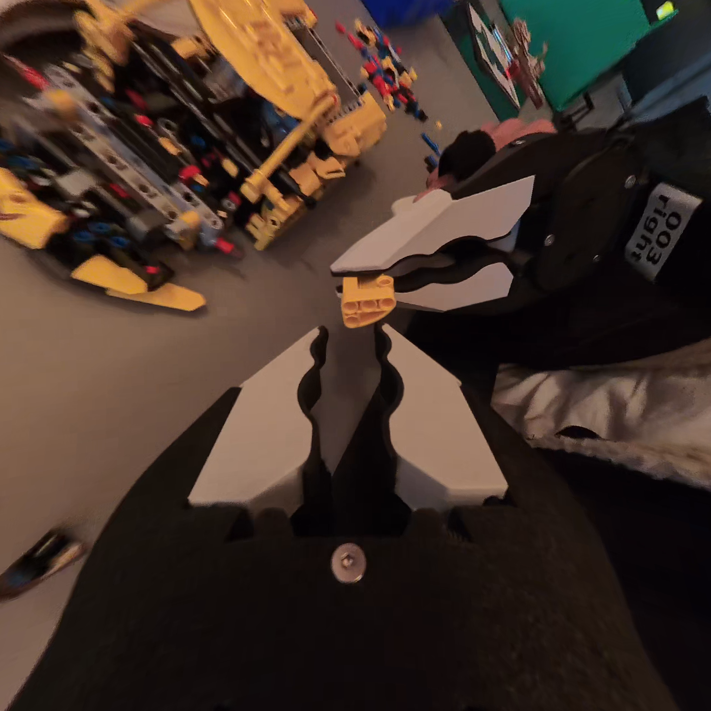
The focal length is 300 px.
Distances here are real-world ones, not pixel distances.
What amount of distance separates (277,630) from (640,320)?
307 millimetres

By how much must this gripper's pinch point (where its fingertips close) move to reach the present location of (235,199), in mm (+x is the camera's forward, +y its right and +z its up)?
(18, -69, 75)

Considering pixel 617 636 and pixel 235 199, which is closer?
pixel 617 636

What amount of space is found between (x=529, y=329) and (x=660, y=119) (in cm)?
134.8

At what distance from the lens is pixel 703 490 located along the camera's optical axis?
0.569 ft

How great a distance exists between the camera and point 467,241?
17.5cm

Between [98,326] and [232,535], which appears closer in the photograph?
[232,535]

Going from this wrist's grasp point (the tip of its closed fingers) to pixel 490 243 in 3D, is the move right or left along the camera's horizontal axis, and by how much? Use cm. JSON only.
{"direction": "right", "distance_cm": 7.9}

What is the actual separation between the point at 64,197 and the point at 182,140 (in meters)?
0.063

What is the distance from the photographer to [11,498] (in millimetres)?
108

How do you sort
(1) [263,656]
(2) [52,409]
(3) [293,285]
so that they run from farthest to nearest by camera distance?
(3) [293,285], (2) [52,409], (1) [263,656]

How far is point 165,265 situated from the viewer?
0.146 metres

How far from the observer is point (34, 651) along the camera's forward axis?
0.334 ft

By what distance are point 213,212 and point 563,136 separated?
168 mm

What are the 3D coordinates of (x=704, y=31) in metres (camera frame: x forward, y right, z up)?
(3.811, 4.464, 4.137)

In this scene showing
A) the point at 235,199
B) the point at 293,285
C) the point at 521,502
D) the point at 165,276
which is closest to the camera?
the point at 521,502

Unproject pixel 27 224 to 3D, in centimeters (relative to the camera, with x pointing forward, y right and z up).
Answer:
(10.8, -11.9, 4.8)

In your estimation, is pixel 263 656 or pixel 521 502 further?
pixel 521 502

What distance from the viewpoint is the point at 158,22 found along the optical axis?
0.184m

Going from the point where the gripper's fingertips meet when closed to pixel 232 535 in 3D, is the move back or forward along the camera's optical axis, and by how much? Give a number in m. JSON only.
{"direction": "back", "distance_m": 0.095}

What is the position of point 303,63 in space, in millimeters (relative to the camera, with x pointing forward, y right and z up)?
(168, -29, 164)

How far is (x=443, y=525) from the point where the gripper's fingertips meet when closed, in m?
0.107

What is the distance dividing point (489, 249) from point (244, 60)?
0.154 meters

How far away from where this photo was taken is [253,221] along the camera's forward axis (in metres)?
0.180

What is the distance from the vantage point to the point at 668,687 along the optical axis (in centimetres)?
14.5

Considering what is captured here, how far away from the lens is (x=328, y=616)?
1.72 inches

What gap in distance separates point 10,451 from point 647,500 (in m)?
0.325
